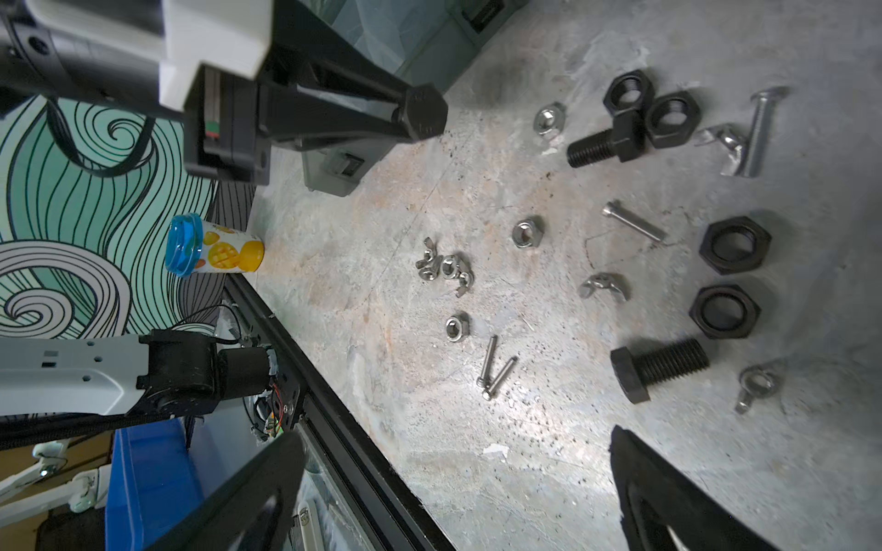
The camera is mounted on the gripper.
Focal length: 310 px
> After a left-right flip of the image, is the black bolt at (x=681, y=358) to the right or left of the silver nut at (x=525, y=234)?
Left
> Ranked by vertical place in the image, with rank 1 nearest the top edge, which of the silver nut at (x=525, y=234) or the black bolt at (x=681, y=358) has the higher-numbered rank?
The black bolt
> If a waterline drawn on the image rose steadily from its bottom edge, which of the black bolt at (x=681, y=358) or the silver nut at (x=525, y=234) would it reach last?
The silver nut
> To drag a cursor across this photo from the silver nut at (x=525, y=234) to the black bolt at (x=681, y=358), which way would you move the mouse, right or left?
Right
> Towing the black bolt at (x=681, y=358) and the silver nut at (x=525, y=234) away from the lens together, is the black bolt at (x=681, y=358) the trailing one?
Yes
